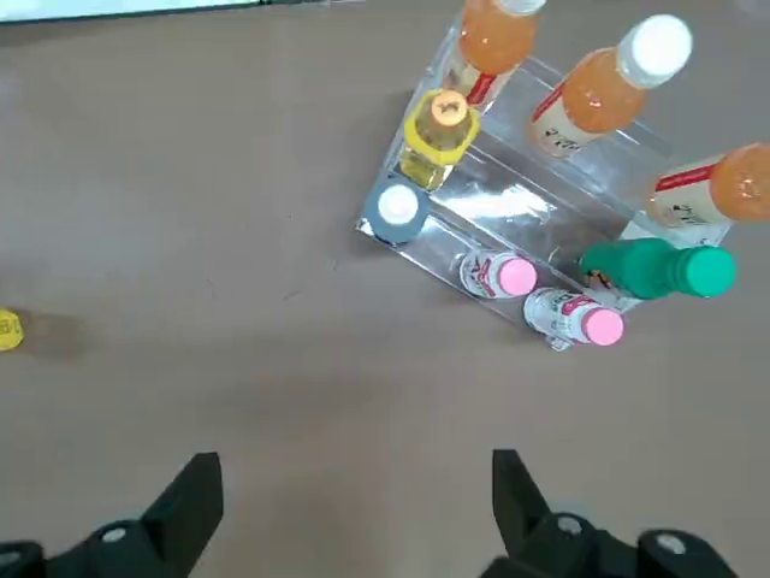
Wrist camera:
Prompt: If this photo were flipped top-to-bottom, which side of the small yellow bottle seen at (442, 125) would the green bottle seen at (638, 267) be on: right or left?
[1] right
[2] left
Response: 1

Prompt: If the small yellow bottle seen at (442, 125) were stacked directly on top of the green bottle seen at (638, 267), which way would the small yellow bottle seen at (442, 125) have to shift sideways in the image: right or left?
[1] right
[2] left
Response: 1

